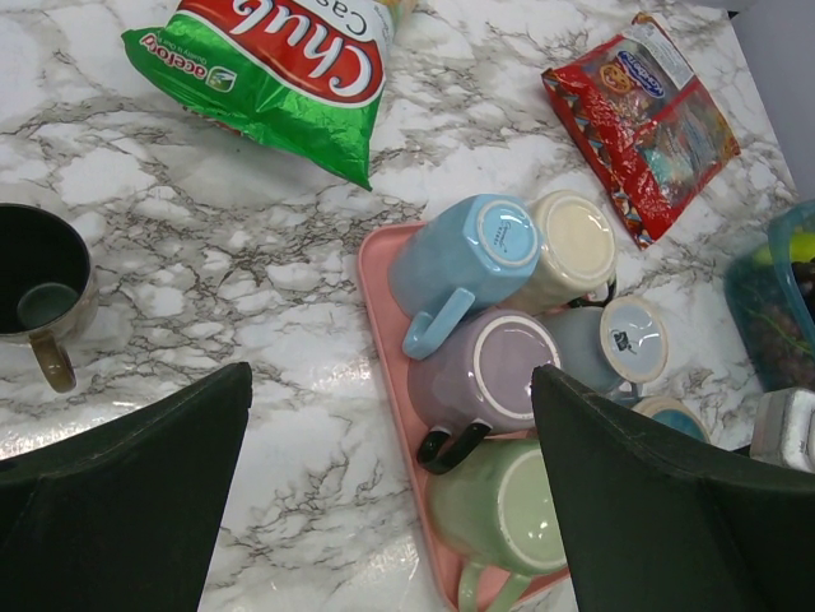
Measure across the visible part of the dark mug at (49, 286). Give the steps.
Real span ≈ 8.6 cm
Endpoints: (49, 212), (49, 383)
Span in pixels = 383 - 212 = 171 px
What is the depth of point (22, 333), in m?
0.232
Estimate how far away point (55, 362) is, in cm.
24.4
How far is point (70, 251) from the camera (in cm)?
26.8
